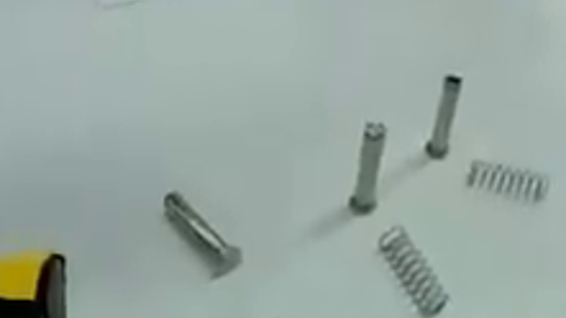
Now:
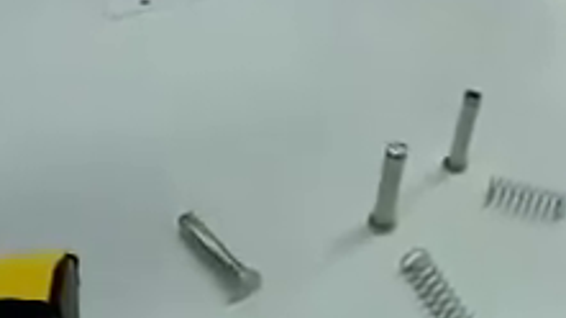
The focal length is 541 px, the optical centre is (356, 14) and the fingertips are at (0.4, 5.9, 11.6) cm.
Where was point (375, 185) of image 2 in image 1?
[355, 168]
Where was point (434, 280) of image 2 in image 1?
[411, 260]
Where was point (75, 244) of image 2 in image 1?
[63, 237]
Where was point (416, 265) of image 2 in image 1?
[394, 244]
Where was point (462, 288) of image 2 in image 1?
[439, 267]
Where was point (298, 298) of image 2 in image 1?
[278, 274]
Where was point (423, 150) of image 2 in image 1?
[404, 134]
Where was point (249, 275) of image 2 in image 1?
[230, 252]
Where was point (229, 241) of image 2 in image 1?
[212, 221]
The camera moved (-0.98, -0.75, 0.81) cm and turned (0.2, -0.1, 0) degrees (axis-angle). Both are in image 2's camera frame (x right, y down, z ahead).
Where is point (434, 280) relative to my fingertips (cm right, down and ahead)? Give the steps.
Match in image 1: (411, 260)
Lens distortion: too large to triangulate
Depth by eye ≈ 26.1 cm
Right of the camera ≈ 4.1 cm
Down from the camera ≈ 14.2 cm
From the fingertips = (right, down, depth) - fingertips = (4.1, 14.2, 26.1) - (0.4, 5.9, 11.6) = (3.7, 8.3, 14.5) cm
Between the fingers? no
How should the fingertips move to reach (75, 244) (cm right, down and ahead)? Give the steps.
Match in image 1: (63, 237)
Lens distortion: too large to triangulate
Depth by eye ≈ 24.7 cm
Right of the camera ≈ -15.3 cm
Down from the camera ≈ 12.6 cm
From the fingertips = (right, down, depth) - fingertips = (-15.3, 12.6, 24.7) - (0.4, 5.9, 11.6) = (-15.7, 6.7, 13.1) cm
Between the fingers? no
